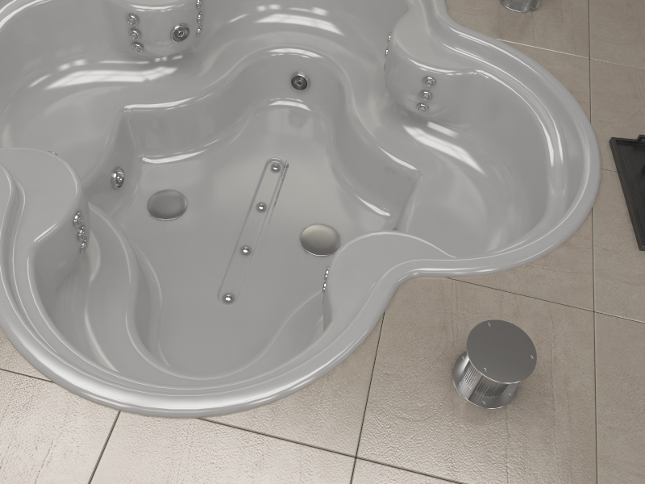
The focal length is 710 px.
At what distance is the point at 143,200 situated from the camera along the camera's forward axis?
2.65m

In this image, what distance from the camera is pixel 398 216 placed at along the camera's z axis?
2665mm

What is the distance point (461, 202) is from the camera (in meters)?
2.45

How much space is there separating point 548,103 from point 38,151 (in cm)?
153

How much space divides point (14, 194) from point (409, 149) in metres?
1.35

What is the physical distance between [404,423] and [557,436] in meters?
0.33

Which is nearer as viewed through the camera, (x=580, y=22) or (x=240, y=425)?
(x=240, y=425)

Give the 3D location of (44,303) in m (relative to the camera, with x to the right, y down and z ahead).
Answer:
(-0.70, 0.16, 1.80)

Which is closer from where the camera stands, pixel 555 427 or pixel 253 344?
pixel 555 427

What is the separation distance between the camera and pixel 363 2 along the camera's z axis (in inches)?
110

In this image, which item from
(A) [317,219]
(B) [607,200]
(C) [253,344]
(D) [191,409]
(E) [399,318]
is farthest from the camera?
(A) [317,219]

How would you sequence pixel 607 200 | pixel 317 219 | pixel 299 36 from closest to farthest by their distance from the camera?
pixel 607 200
pixel 317 219
pixel 299 36

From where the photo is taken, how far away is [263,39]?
9.45 ft

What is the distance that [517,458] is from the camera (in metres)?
1.51

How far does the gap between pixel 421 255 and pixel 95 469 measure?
93cm

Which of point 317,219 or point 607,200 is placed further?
point 317,219

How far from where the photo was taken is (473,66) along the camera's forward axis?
2346mm

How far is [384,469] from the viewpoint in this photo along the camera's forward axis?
147cm

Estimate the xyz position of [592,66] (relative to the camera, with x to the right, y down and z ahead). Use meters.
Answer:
(0.88, -0.57, 2.32)

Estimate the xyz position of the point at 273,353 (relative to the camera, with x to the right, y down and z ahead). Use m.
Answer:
(-0.14, 0.32, 2.04)

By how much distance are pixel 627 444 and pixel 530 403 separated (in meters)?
0.22

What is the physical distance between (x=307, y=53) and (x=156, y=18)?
67cm

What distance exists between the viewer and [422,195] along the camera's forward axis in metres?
2.45
